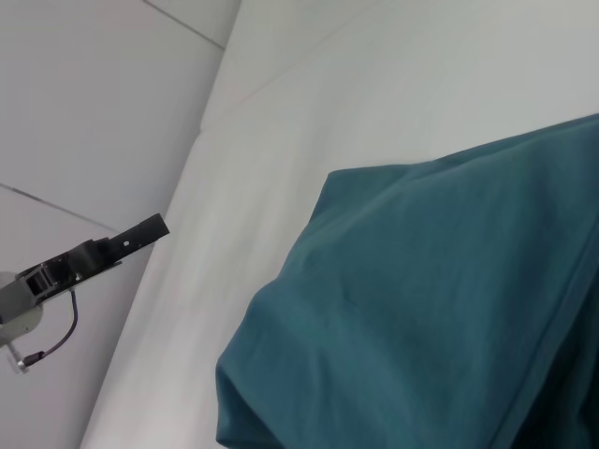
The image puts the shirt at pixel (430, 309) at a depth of 10.8 inches.
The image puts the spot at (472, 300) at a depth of 10.4 inches.
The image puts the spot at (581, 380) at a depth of 9.1 inches.
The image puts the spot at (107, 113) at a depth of 38.1 inches.
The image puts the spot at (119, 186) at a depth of 38.4 inches.
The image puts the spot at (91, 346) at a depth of 36.8 inches.
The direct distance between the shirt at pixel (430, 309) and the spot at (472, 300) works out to 0.8 inches.
